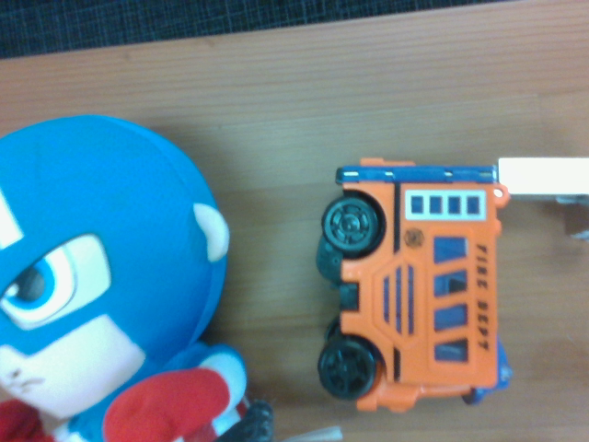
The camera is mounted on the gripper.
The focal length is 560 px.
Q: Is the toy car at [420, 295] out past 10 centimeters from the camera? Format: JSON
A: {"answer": true}
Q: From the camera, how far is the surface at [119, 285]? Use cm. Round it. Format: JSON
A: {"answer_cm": 16}
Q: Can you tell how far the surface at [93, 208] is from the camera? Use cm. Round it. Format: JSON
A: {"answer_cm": 16}
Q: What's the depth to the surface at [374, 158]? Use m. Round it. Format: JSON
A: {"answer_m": 0.19}
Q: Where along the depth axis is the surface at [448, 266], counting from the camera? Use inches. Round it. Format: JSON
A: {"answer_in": 6}
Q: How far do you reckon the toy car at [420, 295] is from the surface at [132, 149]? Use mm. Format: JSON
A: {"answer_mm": 95}
